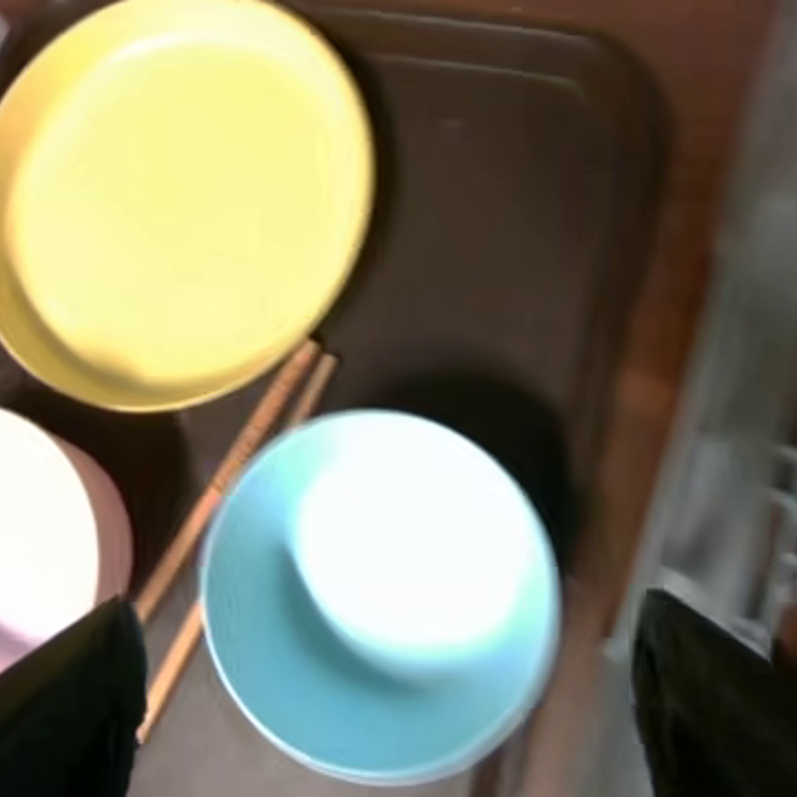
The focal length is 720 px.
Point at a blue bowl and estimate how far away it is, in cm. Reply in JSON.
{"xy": [381, 587], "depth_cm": 27.8}
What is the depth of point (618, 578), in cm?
26.6
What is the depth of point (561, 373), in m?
0.278
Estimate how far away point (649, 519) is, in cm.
26.6
